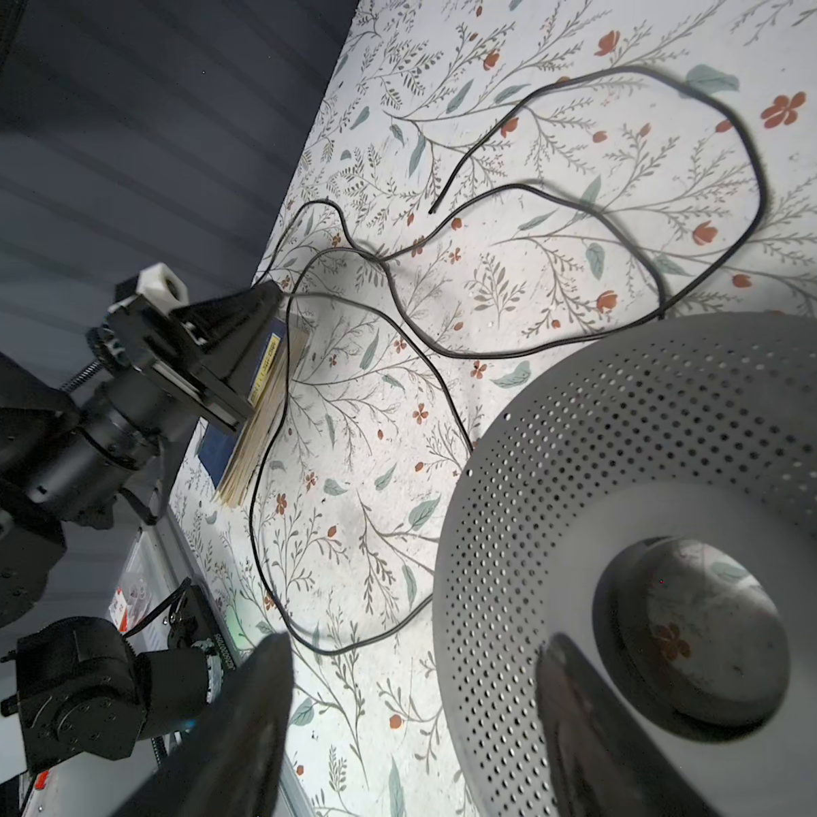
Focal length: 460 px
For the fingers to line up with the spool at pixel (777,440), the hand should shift 11.0 centimeters right.
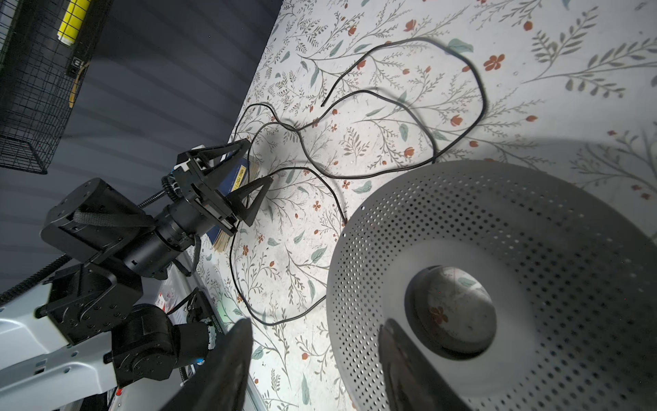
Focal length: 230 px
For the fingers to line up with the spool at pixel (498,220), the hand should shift 11.9 centimeters right.
